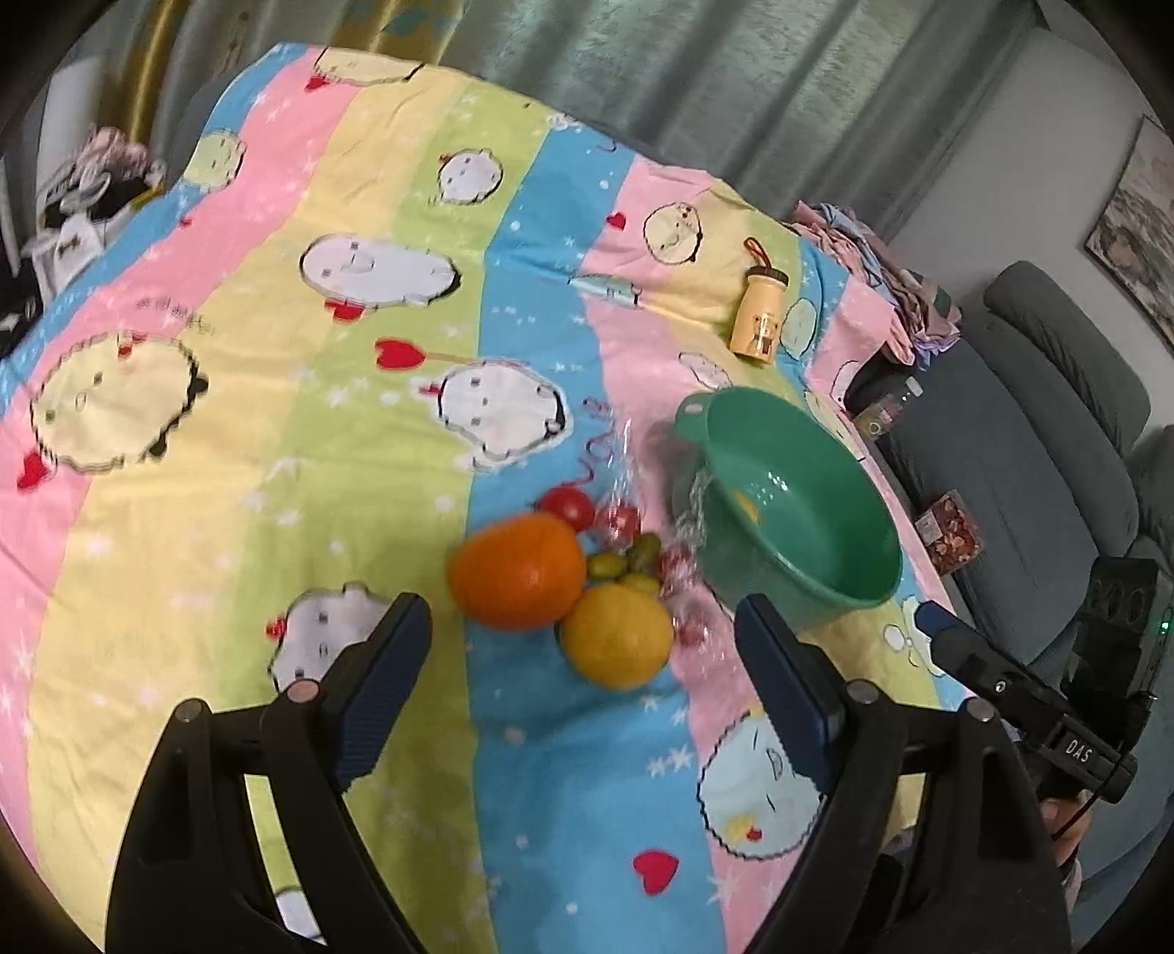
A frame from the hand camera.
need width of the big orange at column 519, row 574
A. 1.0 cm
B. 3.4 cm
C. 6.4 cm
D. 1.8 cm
C. 6.4 cm
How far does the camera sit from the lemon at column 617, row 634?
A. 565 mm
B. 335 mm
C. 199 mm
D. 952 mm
C. 199 mm
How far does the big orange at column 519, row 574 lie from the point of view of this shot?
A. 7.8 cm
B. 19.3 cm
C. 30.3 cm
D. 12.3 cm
B. 19.3 cm
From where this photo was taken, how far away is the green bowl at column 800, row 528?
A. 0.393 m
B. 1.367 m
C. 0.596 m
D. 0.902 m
A. 0.393 m
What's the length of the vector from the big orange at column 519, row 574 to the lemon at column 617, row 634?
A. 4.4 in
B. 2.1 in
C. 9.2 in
B. 2.1 in
